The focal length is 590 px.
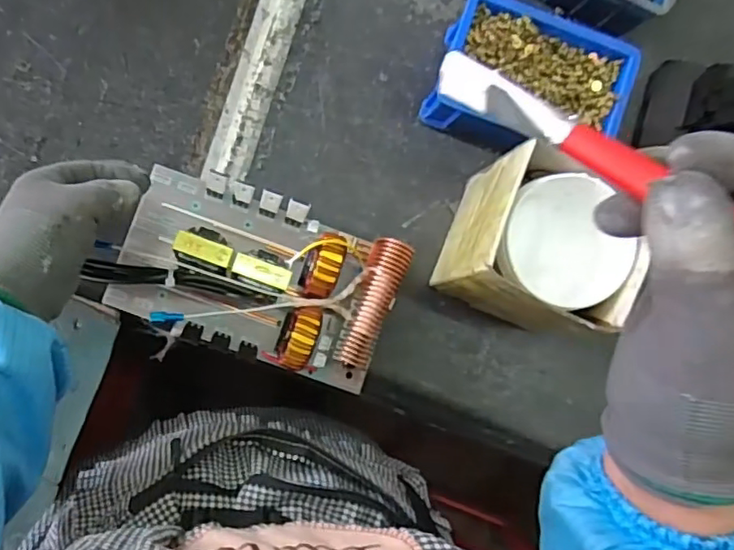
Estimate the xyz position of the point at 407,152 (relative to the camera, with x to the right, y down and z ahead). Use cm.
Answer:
(3.0, -10.6, 53.5)

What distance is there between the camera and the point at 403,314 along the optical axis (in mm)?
514

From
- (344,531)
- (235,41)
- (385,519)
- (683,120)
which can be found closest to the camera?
(344,531)

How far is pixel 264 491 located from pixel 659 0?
0.51 meters

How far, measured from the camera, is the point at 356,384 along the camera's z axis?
0.49 meters

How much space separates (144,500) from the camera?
1.124 feet

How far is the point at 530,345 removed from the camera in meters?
0.54

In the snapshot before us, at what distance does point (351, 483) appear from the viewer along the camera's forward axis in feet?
1.26

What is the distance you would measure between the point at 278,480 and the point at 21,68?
0.39 metres

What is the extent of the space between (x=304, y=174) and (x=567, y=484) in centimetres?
31.1

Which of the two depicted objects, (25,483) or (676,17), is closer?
(25,483)

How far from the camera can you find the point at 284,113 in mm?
511

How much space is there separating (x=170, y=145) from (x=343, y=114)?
0.15 m

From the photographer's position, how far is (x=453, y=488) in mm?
1034

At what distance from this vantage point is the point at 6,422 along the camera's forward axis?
0.930 ft

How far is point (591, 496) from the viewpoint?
1.014 ft

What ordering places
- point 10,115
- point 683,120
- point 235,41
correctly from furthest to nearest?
point 683,120 → point 235,41 → point 10,115

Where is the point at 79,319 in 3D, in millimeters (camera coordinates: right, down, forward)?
(-235, 36, 448)

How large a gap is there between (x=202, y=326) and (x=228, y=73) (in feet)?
0.72

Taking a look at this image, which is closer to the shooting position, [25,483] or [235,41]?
[25,483]

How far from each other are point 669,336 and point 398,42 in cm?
39.3

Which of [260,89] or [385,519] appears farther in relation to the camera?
[260,89]

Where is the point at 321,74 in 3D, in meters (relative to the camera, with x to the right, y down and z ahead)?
(-0.043, -0.174, 0.524)
